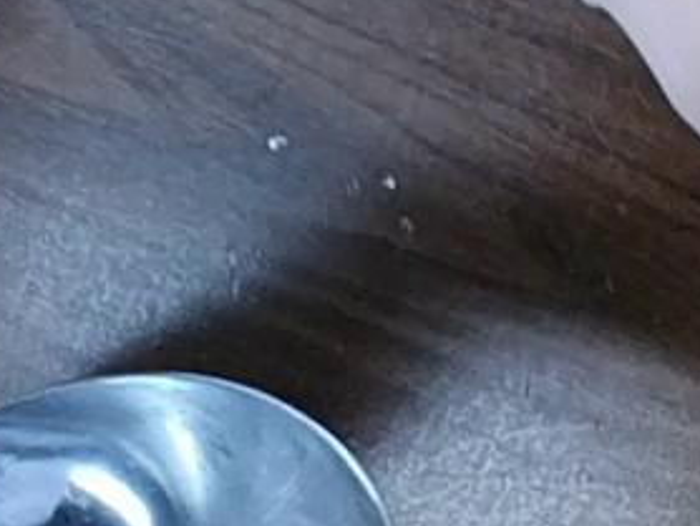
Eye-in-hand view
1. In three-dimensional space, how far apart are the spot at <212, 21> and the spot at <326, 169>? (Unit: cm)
3.4 centimetres
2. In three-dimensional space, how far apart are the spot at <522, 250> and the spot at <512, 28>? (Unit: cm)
3.7 centimetres
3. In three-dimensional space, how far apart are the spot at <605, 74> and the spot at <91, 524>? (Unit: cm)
11.6 centimetres
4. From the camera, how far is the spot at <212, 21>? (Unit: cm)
15.0 centimetres
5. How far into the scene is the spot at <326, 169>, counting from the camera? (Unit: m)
0.149 metres
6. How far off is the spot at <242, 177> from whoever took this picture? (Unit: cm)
15.4 centimetres
